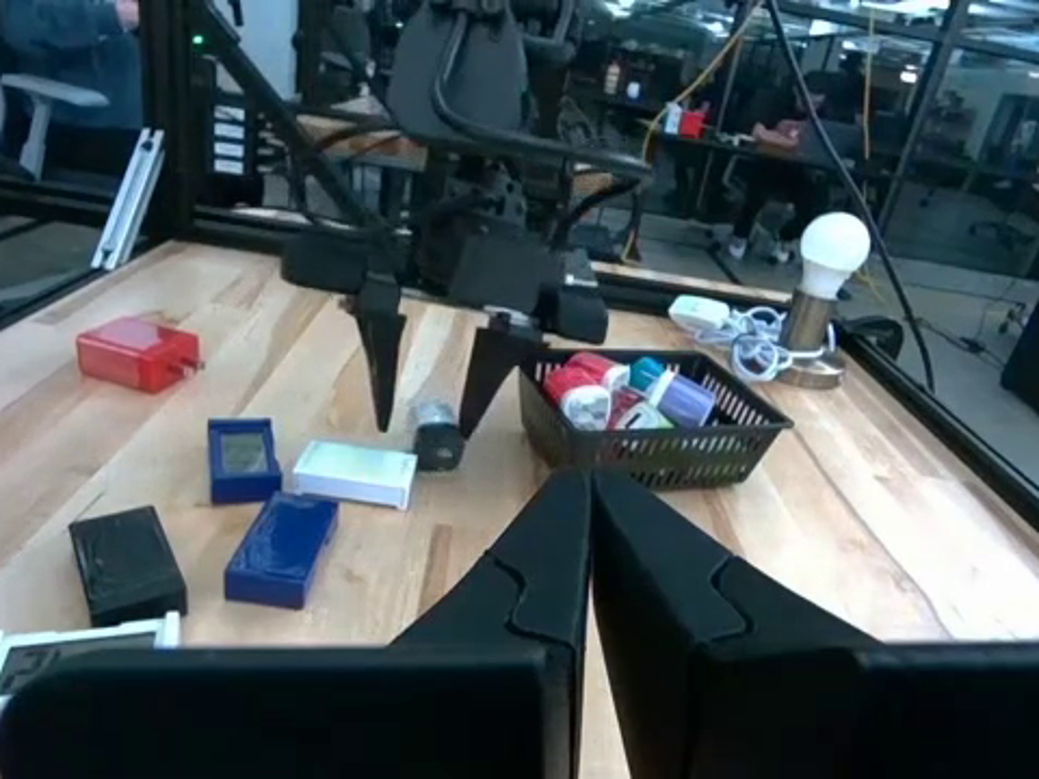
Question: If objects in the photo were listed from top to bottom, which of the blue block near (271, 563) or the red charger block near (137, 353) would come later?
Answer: the blue block

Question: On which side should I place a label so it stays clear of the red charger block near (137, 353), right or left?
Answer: right

